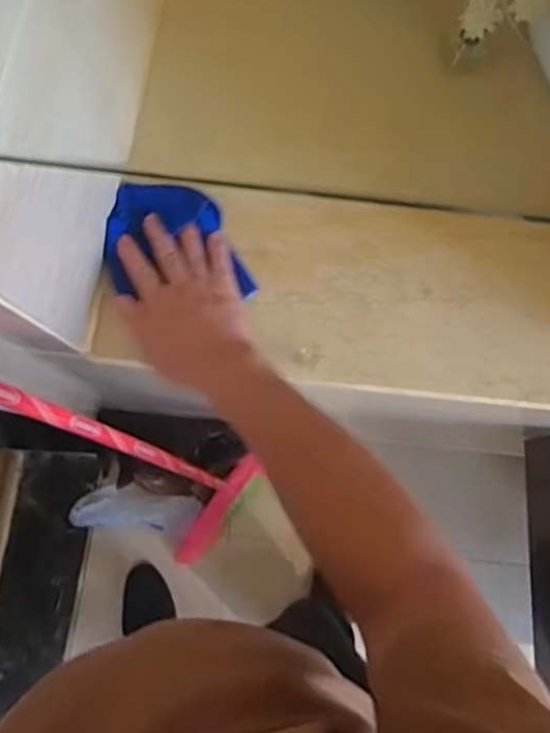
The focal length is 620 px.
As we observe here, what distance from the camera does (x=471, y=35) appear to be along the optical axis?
0.569 metres

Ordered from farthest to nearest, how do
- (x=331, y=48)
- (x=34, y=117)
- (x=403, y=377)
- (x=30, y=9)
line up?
(x=331, y=48)
(x=403, y=377)
(x=34, y=117)
(x=30, y=9)

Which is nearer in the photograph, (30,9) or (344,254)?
(30,9)

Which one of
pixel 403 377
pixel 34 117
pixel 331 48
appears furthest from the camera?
pixel 331 48

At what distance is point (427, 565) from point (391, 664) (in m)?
0.067

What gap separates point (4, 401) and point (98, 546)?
0.835 meters

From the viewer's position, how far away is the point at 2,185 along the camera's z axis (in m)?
0.369

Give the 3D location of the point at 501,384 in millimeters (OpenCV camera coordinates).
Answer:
(224, 10, 624)

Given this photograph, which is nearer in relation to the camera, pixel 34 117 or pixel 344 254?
pixel 34 117

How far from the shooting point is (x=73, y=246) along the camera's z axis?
20.50 inches

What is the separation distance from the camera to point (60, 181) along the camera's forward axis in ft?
1.487

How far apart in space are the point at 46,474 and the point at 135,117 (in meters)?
1.015

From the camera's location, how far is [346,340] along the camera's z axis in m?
0.617

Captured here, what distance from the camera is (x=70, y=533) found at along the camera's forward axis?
56.79 inches

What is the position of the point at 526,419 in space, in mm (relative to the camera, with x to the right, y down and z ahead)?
(342, 60, 871)

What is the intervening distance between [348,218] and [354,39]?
0.258 meters

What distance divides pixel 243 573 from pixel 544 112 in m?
1.129

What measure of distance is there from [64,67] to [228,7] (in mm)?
357

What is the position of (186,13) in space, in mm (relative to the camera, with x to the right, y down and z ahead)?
(-109, -433, 683)

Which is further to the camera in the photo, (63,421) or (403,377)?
(63,421)

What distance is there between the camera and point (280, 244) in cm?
64.1

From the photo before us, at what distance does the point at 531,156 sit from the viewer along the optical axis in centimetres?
69.4

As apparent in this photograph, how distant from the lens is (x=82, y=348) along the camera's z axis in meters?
0.595
